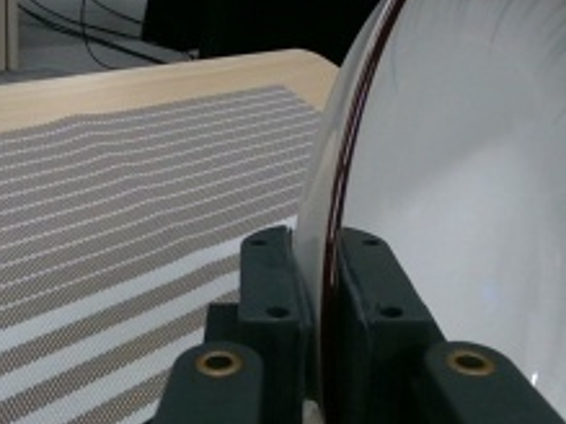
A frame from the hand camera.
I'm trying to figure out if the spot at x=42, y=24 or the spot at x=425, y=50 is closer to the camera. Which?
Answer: The spot at x=425, y=50
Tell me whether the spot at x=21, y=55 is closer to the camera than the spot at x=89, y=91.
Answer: No
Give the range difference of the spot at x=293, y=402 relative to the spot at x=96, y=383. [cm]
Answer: Around -17.1 cm
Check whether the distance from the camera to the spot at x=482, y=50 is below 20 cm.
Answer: Yes
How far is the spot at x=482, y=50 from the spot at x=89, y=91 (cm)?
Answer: Around 35.5 cm
